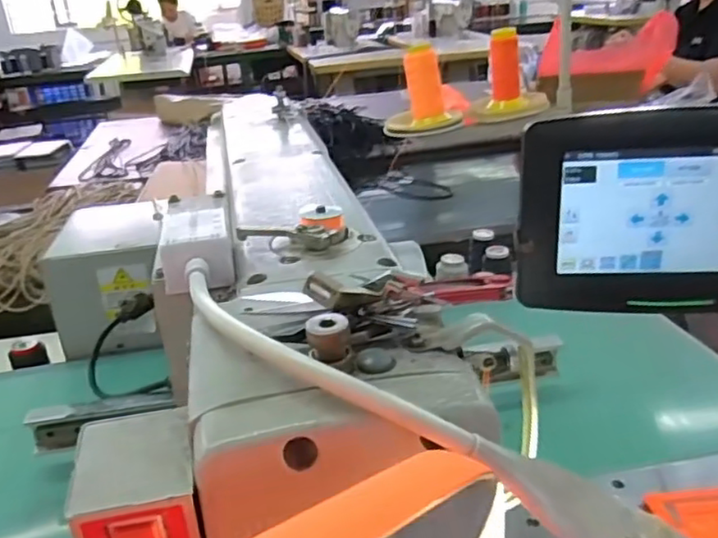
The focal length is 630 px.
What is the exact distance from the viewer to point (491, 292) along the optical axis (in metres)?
0.282

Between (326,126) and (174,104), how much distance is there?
2.123ft

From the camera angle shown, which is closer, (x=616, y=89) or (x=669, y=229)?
(x=669, y=229)

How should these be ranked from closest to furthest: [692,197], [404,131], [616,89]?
[692,197] < [404,131] < [616,89]

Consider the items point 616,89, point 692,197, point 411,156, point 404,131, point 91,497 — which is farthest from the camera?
point 411,156

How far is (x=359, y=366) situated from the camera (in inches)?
9.68

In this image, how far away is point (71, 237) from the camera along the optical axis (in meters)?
0.738

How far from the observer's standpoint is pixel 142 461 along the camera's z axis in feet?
0.740

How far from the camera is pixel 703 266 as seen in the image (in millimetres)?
454

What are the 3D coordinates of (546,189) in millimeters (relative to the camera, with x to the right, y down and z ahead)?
(128, -54, 448)

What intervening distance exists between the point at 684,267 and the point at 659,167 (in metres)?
0.073

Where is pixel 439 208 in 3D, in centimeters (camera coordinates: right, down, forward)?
(16.9, -12.8, 138.2)

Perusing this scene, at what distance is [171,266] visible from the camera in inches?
12.91

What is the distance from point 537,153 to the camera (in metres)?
0.443

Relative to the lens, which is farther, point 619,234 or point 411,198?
point 411,198

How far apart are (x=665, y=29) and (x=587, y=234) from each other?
108.8cm

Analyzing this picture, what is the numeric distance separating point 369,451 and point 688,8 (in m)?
2.170

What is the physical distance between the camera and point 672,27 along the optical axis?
4.372 ft

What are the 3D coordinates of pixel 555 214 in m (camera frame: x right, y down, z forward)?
(0.135, -0.037, 0.452)

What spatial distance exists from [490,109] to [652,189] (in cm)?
57.9

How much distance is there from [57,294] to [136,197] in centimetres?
65.0

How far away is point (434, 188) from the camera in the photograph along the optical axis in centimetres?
139.4

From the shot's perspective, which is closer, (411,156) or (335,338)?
(335,338)
